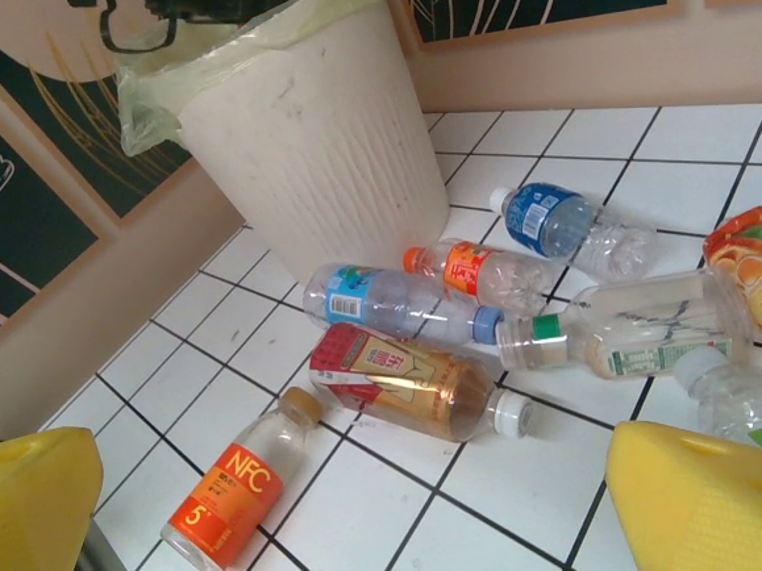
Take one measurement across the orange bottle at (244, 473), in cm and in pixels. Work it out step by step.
Physical size ≈ 5.8 cm
Edge pixels: (221, 454), (278, 500)
Size in pixels = √((278 − 221)² + (500 − 454)²) = 73 px
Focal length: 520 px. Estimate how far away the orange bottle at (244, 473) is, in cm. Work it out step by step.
Distance = focal length × physical size ÷ size in pixels = 520 × 5.8 ÷ 73 = 41.3 cm
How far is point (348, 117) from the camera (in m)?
0.44
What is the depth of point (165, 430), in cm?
56.3
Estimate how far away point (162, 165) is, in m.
0.81
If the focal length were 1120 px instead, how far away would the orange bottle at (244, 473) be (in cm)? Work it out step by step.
Distance = focal length × physical size ÷ size in pixels = 1120 × 5.8 ÷ 73 = 89.0 cm
